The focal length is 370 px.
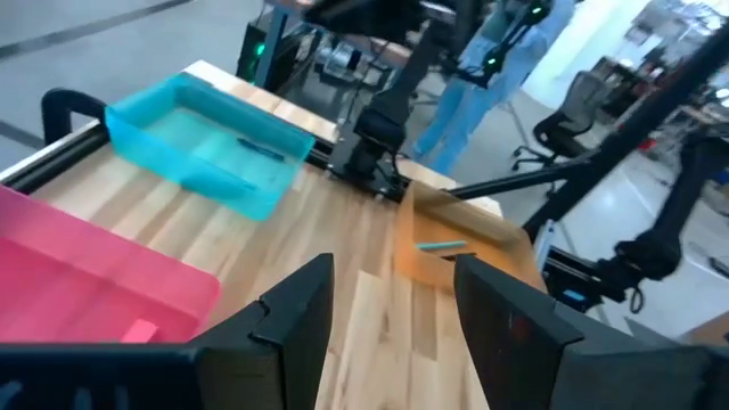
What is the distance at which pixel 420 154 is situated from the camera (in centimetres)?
262.4

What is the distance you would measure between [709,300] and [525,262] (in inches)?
147.51

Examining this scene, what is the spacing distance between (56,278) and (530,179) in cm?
68.2

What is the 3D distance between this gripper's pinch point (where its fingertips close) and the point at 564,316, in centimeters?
4.9

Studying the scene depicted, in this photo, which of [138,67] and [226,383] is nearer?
[226,383]

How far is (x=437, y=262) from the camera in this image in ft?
1.837

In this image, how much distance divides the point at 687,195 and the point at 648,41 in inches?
193.24

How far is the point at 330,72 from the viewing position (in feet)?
8.981

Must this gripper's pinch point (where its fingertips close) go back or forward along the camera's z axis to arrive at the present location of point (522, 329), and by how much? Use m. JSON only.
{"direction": "back", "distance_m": 0.038}

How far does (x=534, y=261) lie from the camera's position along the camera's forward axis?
65.7 centimetres

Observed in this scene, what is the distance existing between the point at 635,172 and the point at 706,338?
295.6 cm

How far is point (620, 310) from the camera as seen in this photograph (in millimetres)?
2479

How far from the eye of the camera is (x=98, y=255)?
0.386 metres

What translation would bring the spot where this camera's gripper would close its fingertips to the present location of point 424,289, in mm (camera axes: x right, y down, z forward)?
(81, 111, 480)

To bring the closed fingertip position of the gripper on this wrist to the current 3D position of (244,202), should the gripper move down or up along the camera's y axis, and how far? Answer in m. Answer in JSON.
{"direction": "up", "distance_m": 0.028}

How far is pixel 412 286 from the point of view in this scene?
585 millimetres

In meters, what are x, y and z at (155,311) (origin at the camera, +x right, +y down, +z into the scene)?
(-0.228, 0.111, 0.395)

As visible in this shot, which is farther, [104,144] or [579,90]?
[579,90]

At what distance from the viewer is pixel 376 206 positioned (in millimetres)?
696

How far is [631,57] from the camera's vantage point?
445.0cm

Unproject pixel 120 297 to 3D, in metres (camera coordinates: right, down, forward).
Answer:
(-0.263, 0.095, 0.390)

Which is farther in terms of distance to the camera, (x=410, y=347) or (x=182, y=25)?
(x=182, y=25)

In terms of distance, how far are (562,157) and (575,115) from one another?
1.295 feet

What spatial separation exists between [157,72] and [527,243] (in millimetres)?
2481

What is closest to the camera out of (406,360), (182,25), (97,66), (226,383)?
(226,383)

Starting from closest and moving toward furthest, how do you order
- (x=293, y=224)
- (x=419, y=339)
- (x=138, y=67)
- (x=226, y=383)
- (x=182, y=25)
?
(x=226, y=383), (x=419, y=339), (x=293, y=224), (x=138, y=67), (x=182, y=25)

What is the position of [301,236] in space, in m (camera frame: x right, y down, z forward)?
(-0.100, 0.042, 0.563)
